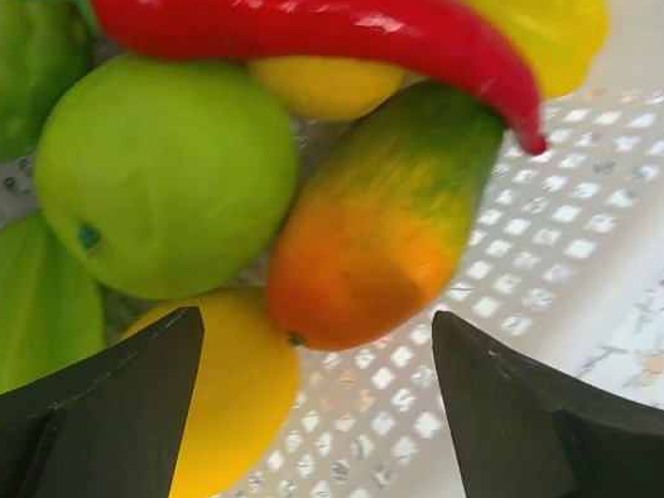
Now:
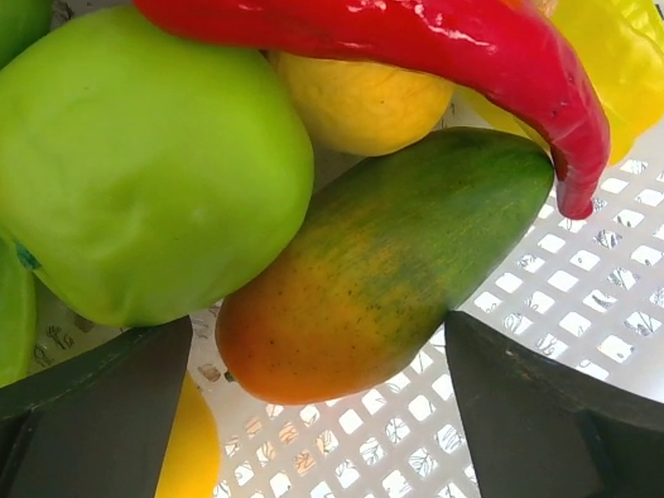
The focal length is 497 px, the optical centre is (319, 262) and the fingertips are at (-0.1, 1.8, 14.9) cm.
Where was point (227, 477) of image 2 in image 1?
[297, 426]
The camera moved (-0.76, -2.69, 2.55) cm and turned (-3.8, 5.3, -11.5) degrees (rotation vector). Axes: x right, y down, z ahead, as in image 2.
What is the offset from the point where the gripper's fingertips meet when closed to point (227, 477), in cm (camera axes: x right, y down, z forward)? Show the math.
In image 1: (297, 426)
Lens distortion: small
With the camera's turn undone = (297, 426) rotated by (3.8, -5.3, 11.5) degrees = (223, 380)
Parallax in y = 380 - 477 = -97 px
Pixels from centre = 380 - 262 = 118 px
Depth = (focal length * move down - pixels from centre * move ahead) / parallax = (497 * (-2.69) - 118 * 2.55) / (-97) = (-1336.93 - 300.9) / (-97) = -1637.83 / (-97) = 16.9 cm
Right of the camera = (x - centre x) * depth / focal length = (227 - 319) * 16.9 / 497 = -3.1 cm
Down from the camera = (y - centre y) * depth / focal length = (477 - 262) * 16.9 / 497 = 7.3 cm
Offset = (right, down, depth) - fingertips = (-3.1, 7.3, 16.9) - (-0.1, 1.8, 14.9) = (-3.0, 5.5, 2.0) cm
Between the fingers? no
